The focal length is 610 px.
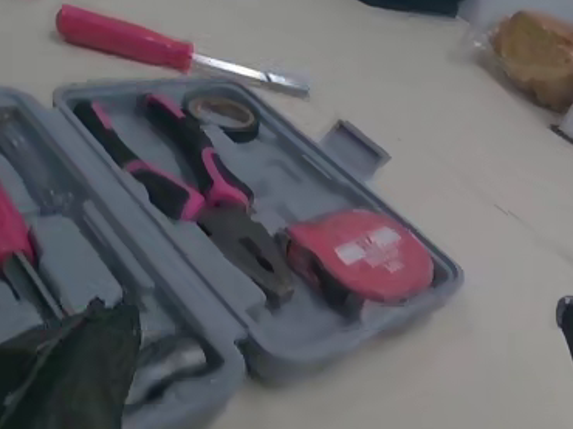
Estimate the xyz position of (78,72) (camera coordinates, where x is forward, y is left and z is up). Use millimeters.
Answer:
(375, 124, 84)

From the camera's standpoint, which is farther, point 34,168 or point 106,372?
point 34,168

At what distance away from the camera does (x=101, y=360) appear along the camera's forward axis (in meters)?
0.081

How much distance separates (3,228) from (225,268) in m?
0.082

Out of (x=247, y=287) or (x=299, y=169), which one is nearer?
(x=247, y=287)

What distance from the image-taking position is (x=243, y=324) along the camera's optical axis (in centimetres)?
22.0

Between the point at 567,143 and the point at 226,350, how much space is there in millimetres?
450

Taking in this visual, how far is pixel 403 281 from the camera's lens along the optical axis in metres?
0.259

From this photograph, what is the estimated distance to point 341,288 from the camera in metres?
0.253

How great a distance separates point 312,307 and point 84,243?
93mm

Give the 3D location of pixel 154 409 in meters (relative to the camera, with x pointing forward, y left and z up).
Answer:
(0.178, 0.039, -0.058)

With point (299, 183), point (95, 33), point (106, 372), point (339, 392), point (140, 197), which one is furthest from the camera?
point (95, 33)

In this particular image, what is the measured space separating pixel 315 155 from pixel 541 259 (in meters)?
0.150

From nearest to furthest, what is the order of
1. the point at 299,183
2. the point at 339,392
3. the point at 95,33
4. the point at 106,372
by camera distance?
the point at 106,372 < the point at 339,392 < the point at 299,183 < the point at 95,33

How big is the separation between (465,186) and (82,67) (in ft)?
0.835

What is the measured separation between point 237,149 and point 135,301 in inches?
5.25

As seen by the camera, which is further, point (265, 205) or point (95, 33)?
point (95, 33)

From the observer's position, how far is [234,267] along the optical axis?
0.246m

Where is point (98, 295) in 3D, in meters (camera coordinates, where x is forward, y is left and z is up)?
(0.216, 0.066, -0.029)

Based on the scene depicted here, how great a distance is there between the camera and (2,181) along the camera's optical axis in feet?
0.839

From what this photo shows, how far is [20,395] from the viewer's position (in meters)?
0.063

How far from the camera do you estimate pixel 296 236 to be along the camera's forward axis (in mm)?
270

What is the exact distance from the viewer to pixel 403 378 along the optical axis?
24.1 centimetres
